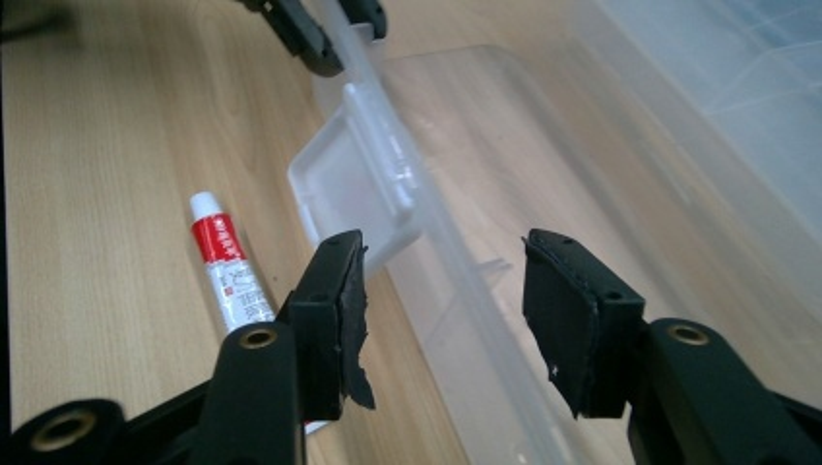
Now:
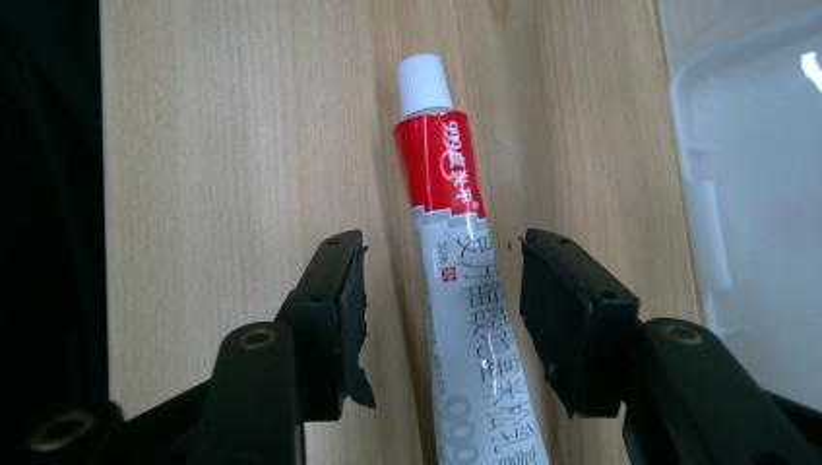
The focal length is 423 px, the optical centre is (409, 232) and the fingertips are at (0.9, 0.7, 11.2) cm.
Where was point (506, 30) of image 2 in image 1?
[257, 175]
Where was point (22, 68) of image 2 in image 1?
out of view
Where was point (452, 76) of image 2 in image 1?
[228, 203]
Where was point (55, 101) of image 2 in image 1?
out of view
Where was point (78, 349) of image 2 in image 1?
out of view
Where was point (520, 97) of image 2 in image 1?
[269, 205]
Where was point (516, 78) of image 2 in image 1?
[265, 196]
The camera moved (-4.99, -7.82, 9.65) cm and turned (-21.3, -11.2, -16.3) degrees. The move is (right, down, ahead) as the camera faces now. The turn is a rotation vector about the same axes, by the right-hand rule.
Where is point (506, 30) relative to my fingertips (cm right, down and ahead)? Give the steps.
In image 1: (257, 175)
Lens distortion: small
With the camera's turn undone = (257, 175) rotated by (21.3, 11.2, 16.3) degrees = (378, -28)
Disparity in x = 378 - 506 = -128 px
Pixels from centre = 378 - 409 = -31 px
Depth = (focal length · move right - pixels from centre · move ahead) / disparity = (423 · (-4.99) - (-31) · 9.65) / (-128) = (-2110.77 - (-299.15)) / (-128) = -1811.62 / (-128) = 14.2 cm
Right of the camera = (x - centre x) · depth / focal length = (506 - 409) · 14.2 / 423 = 3.3 cm
Down from the camera = (y - centre y) · depth / focal length = (30 - 232) · 14.2 / 423 = -6.8 cm
From the fingertips = (right, down, depth) - fingertips = (3.3, -6.8, 14.2) - (0.9, 0.7, 11.2) = (2.4, -7.5, 3.0) cm
Between the fingers? no
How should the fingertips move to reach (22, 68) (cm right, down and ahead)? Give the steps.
In image 1: out of view, so can't triangulate
Depth by eye ≈ 16.4 cm
Right of the camera = (x - centre x) · depth / focal length = (22 - 409) · 16.4 / 423 = -15.0 cm
Down from the camera = (y - centre y) · depth / focal length = (68 - 232) · 16.4 / 423 = -6.4 cm
From the fingertips = (right, down, depth) - fingertips = (-15.0, -6.4, 16.4) - (0.9, 0.7, 11.2) = (-15.9, -7.1, 5.2) cm
Between the fingers? no
